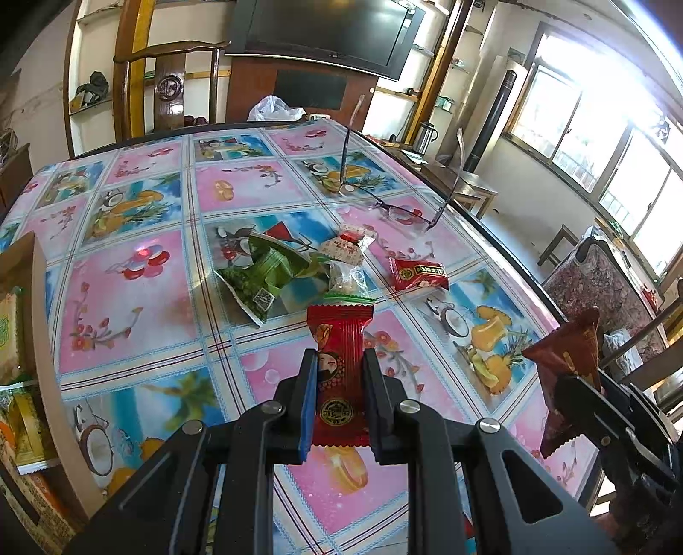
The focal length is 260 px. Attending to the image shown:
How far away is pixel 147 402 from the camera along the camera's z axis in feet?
0.383

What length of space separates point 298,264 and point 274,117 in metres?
1.291

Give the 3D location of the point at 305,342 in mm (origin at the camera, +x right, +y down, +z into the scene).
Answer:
(-24, 38, 177)

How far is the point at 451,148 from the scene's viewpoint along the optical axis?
236.2 cm

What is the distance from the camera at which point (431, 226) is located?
11.80 inches

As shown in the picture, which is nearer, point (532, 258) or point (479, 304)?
point (479, 304)

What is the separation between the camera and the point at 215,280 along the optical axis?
0.624ft

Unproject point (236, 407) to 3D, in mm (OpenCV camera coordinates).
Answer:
(-61, 70, 135)

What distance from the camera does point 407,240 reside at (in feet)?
0.949

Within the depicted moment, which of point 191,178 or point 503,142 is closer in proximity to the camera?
point 191,178

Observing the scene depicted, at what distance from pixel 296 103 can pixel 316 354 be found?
1729 millimetres

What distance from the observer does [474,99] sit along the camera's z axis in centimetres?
195.7

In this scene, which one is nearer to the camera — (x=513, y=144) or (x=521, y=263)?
(x=521, y=263)

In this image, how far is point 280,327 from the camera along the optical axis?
7.07 inches

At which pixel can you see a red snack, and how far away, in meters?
[340,341], 0.119 meters

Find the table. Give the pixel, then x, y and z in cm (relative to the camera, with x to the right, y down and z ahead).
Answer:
[141,299], at (-15.3, 0.9, 16.0)

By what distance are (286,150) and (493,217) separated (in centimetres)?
276.9

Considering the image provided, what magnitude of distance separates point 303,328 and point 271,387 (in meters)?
0.050

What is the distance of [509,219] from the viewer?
249.1 cm
